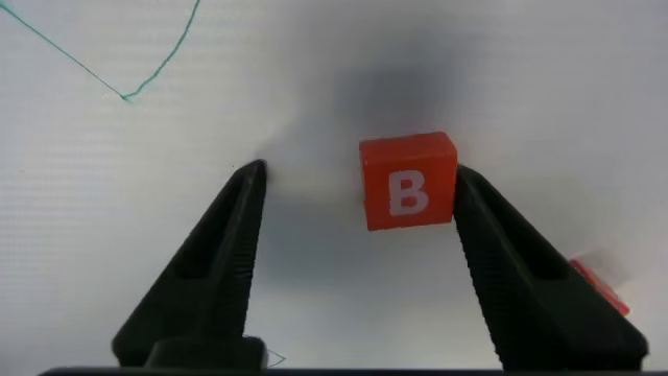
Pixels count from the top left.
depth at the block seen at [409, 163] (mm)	106
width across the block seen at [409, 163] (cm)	3
